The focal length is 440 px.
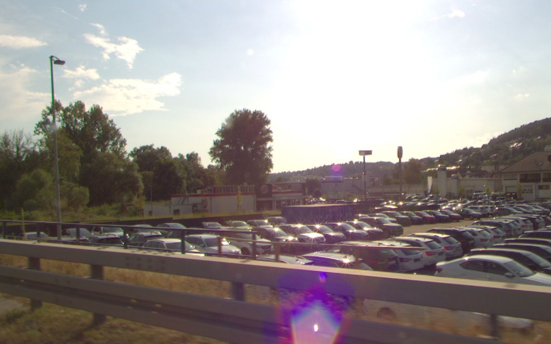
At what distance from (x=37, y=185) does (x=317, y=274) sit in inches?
2715

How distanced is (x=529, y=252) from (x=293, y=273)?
33.3 feet

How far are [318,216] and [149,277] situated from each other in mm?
37763

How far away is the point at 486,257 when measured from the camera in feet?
50.9

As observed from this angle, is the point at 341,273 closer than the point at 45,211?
Yes

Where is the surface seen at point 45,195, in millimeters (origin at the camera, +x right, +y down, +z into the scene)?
(-33912, 3544, 69861)

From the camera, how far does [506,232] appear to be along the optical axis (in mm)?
28846

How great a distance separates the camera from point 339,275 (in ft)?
50.3

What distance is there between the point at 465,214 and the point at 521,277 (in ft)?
157

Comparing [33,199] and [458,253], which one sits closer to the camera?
[458,253]

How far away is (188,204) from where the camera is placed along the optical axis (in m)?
77.0

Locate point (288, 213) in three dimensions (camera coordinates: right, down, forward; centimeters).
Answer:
(136, 409, 4528)

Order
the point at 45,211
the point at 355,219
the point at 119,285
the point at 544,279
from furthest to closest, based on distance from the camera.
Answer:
the point at 45,211 > the point at 355,219 > the point at 544,279 > the point at 119,285

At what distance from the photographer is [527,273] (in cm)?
1429

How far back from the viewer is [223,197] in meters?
78.8

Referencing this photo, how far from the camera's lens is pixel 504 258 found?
50.9 ft

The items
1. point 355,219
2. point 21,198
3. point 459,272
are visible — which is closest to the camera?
point 459,272

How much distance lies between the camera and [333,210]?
139 ft

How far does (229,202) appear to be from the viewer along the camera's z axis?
79477 mm

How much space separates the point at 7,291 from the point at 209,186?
252 feet

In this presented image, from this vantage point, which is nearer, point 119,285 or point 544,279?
point 119,285

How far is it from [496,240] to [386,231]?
10.1 m

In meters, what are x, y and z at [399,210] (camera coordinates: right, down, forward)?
(16.34, 4.89, 56.46)
